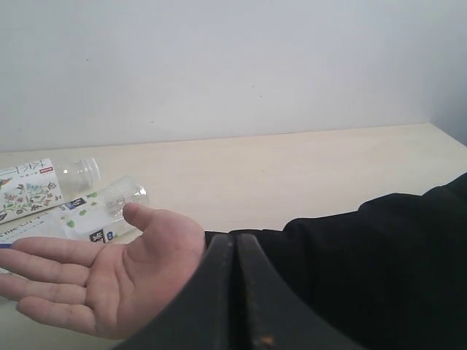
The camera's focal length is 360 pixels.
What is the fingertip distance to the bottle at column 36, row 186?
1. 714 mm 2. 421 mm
2
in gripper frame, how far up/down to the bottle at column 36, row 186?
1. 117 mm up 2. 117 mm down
2
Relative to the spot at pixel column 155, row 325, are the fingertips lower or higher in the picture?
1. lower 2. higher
2
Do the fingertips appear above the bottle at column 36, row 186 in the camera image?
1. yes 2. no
2
